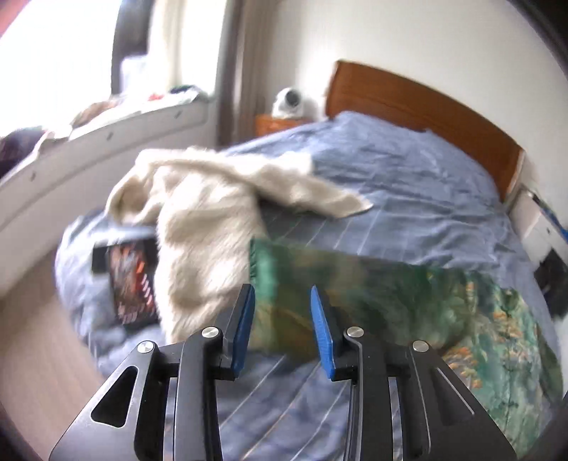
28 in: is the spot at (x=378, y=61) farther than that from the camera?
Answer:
yes
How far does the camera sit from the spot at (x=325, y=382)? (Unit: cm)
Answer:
24.1 cm
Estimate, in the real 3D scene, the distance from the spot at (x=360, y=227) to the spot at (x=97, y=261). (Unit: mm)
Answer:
577 mm
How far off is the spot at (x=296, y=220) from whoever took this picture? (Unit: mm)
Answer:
494 mm
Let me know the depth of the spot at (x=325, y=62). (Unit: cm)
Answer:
153.3 cm
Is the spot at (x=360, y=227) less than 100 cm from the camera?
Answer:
yes
